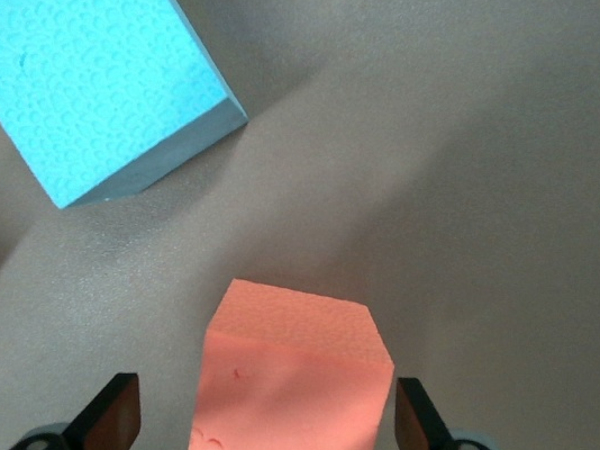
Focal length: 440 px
If this photo were flipped horizontally, left to right, would the orange block located at (296,376) be on the right or left side of the pebbled blue foam cube located at (81,52)?
Left.
To pan the camera from the pebbled blue foam cube located at (81,52) toward the orange block located at (296,376), which way should it not turn, right or left?
Left.
